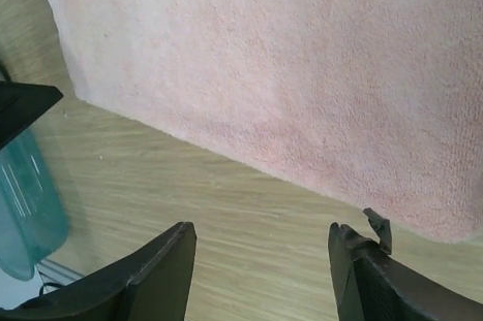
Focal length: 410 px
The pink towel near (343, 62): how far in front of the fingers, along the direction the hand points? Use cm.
around 10.5 cm

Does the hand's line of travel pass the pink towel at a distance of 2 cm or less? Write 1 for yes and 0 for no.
0

